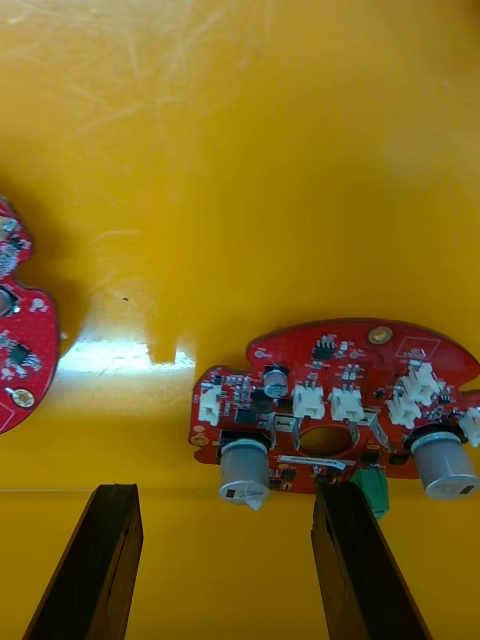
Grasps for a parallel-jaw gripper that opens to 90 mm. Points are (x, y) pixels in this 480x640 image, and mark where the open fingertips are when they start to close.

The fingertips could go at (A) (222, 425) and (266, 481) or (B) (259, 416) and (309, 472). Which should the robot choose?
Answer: A

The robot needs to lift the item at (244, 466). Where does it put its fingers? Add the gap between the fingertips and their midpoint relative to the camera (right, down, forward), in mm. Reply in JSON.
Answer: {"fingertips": [[192, 472], [300, 441]], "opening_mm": 40, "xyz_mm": [4, 48, 128]}

